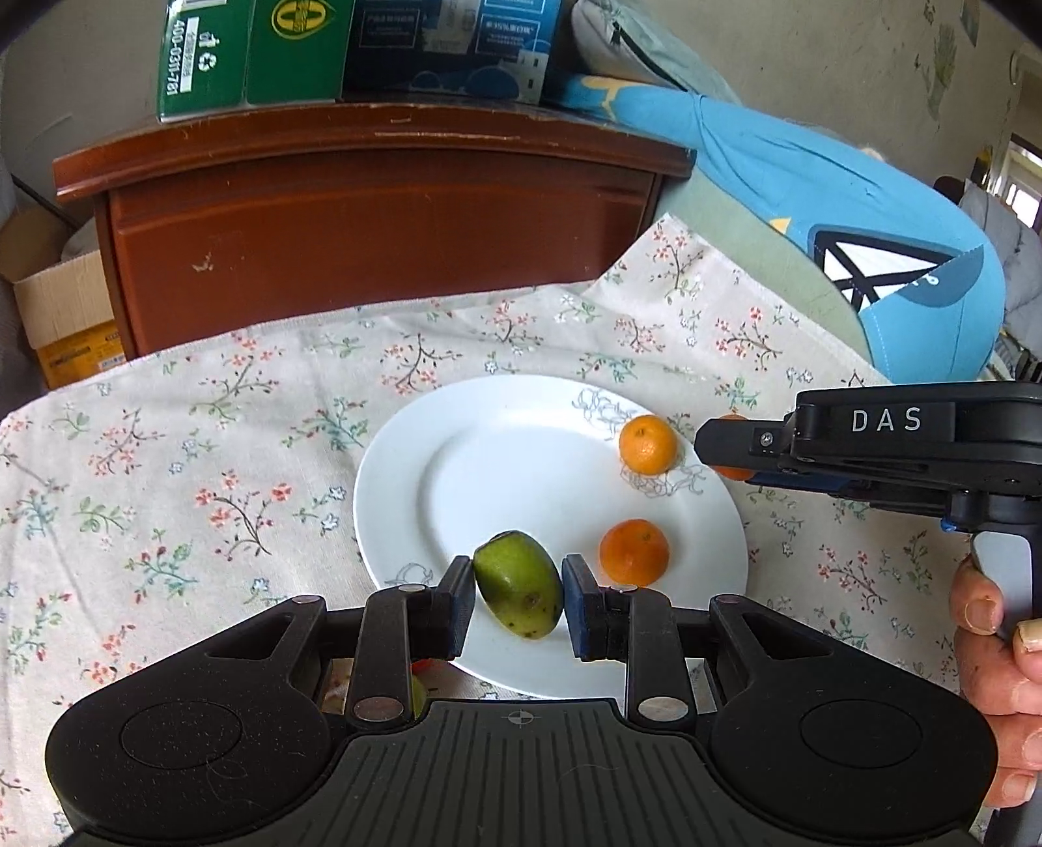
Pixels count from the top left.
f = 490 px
Operator: I need the width of the green fruit. Measure in inches.
Robot: 0.9 inches.
Operator: Which has the larger depth value, the wooden cabinet or the green fruit?
Robot: The wooden cabinet.
Operator: How far back from the lens is the white plate, in inches?
Robot: 9.6 inches.
Operator: distance camera the flowered cloth
Measure in inches.
Robot: 9.6 inches.
